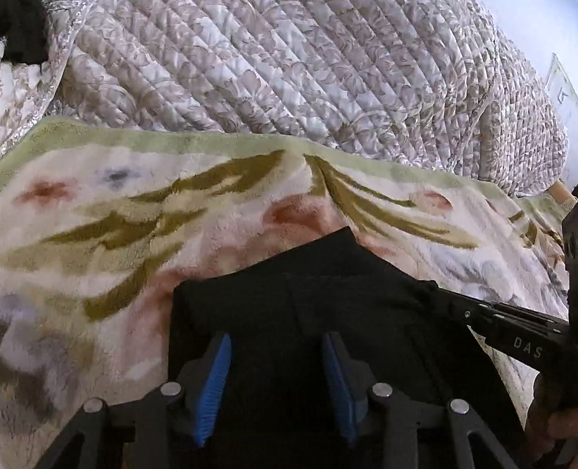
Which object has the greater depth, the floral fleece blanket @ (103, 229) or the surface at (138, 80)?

The surface at (138, 80)

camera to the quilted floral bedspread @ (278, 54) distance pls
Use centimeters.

34.3 cm

